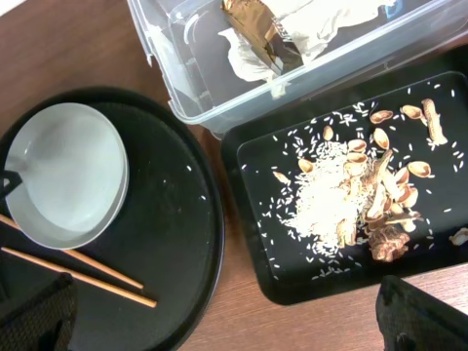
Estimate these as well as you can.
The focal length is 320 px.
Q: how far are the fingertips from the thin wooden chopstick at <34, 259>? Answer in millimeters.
422
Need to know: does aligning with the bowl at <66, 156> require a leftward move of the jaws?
Yes
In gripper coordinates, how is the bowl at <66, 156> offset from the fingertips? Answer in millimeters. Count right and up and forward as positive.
-216, -82, 323
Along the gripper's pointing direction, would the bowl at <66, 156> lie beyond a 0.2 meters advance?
Yes
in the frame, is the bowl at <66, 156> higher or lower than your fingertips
Higher
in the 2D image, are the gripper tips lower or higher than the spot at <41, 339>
Higher
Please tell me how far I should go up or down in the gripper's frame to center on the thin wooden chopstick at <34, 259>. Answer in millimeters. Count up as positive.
-207
